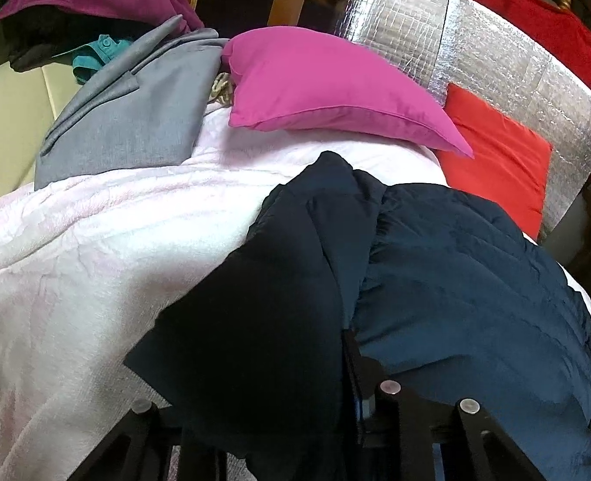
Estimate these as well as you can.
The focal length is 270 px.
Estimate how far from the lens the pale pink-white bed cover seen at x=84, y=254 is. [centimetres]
It's about 18.2 centimetres away.
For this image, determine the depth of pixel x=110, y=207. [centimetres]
22.7 centimetres or so.
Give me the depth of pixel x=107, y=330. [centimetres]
The camera is 13.7 centimetres from pixel x=107, y=330.
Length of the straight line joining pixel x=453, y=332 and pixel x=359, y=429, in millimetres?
Best guess: 123 millimetres.
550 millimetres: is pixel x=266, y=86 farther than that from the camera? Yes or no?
no
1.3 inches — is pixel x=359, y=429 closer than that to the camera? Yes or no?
no
